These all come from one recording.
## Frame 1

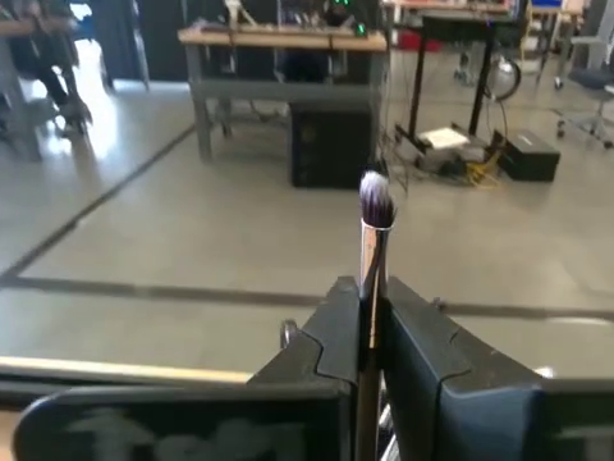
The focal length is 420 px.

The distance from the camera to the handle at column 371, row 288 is ten centimetres.
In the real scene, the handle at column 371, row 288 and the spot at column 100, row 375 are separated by twenty-four centimetres, point to point.
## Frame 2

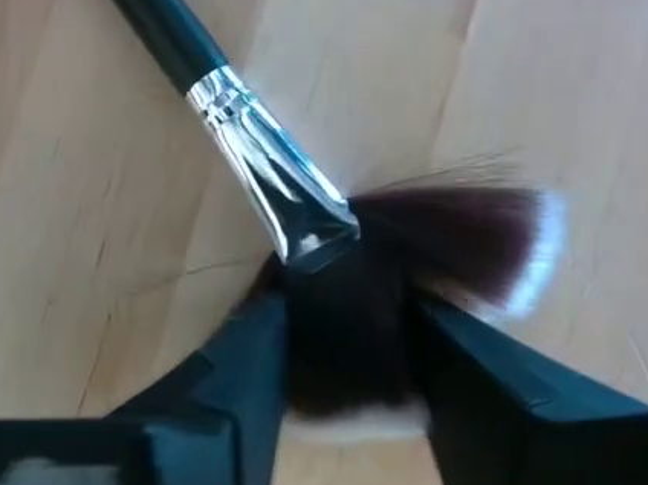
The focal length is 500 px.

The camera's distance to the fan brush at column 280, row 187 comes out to nine centimetres.
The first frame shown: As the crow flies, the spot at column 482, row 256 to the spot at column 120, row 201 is one hundred ninety-four centimetres.
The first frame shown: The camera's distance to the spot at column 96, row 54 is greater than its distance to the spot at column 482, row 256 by two hundred forty centimetres.
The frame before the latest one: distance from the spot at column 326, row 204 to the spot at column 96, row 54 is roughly three hundred forty-five centimetres
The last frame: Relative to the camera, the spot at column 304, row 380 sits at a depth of ten centimetres.
